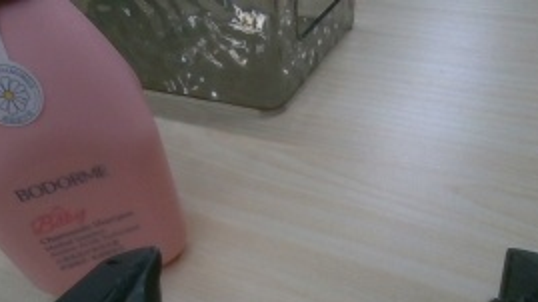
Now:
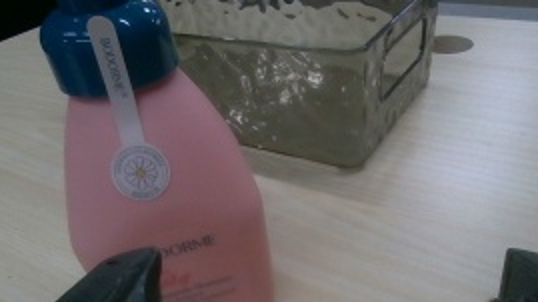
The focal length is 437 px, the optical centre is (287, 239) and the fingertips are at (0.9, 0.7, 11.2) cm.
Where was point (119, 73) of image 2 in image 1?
out of view
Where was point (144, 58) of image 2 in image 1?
out of view
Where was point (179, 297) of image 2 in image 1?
[77, 236]
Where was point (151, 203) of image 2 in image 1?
[25, 129]
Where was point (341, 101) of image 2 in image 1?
[255, 43]
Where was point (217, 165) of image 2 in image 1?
[97, 88]
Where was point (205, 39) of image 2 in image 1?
out of view
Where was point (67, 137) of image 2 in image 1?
out of view
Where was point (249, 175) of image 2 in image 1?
[138, 102]
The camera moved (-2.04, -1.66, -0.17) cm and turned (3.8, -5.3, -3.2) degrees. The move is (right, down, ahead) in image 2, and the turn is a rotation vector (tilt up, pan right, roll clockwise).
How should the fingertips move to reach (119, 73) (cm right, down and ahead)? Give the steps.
Match in image 1: out of view, so can't triangulate
Depth ≈ 12.2 cm
Right of the camera = (x − centre x) × depth ÷ focal length = (119 − 287) × 12.2 ÷ 437 = -4.7 cm
Down from the camera = (y − centre y) × depth ÷ focal length = (73 − 239) × 12.2 ÷ 437 = -4.6 cm
Offset = (right, down, depth) − fingertips = (-4.7, -4.6, 12.2) − (0.9, 0.7, 11.2) = (-5.6, -5.3, 1.0) cm
Would the fingertips close on that exact spot? no
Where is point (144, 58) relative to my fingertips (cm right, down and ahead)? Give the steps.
Match in image 1: out of view, so can't triangulate
Depth ≈ 12.5 cm
Right of the camera = (x − centre x) × depth ÷ focal length = (144 − 287) × 12.5 ÷ 437 = -4.1 cm
Down from the camera = (y − centre y) × depth ÷ focal length = (58 − 239) × 12.5 ÷ 437 = -5.2 cm
Offset = (right, down, depth) − fingertips = (-4.1, -5.2, 12.5) − (0.9, 0.7, 11.2) = (-5.0, -5.9, 1.3) cm
Would the fingertips close on that exact spot? no
